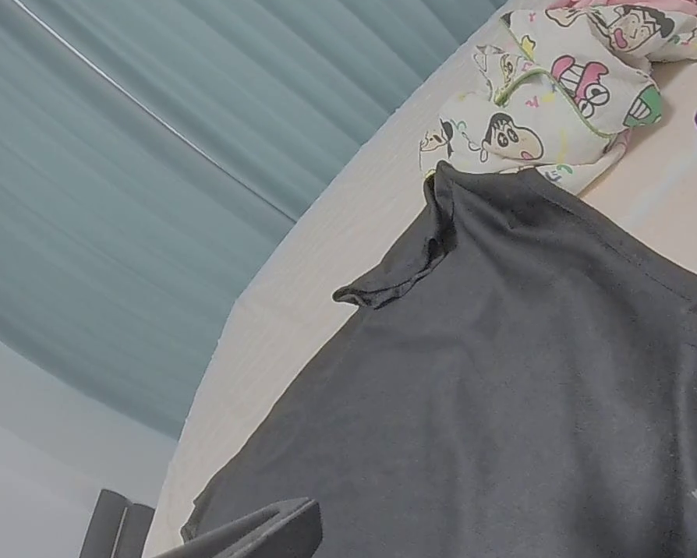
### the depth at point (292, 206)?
1.78 m

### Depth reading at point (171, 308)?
2.11 m

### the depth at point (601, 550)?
0.10 m

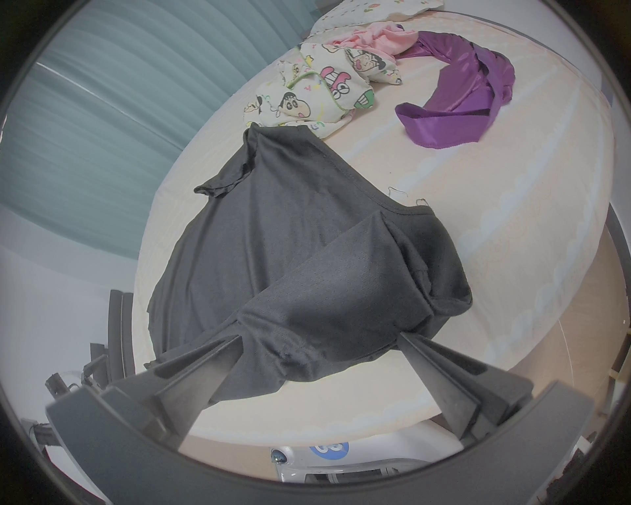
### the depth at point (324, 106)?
0.17 m

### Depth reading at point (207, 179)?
0.37 m

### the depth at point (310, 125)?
0.18 m

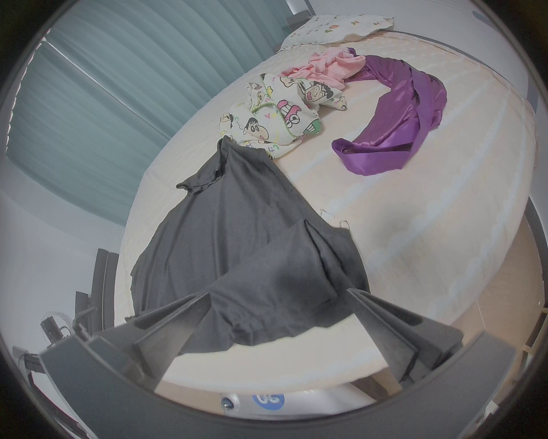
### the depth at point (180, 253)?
0.27 m

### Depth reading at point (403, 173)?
0.14 m

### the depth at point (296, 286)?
0.14 m

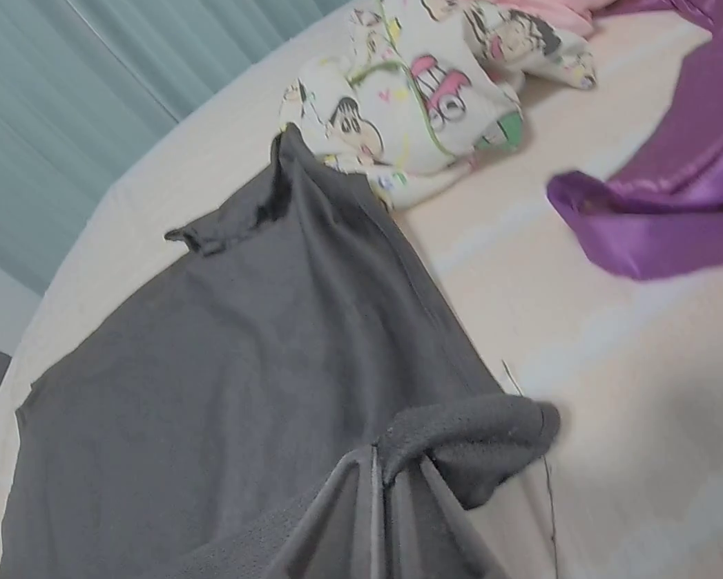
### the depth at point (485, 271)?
0.17 m

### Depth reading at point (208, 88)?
1.35 m

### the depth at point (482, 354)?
0.15 m

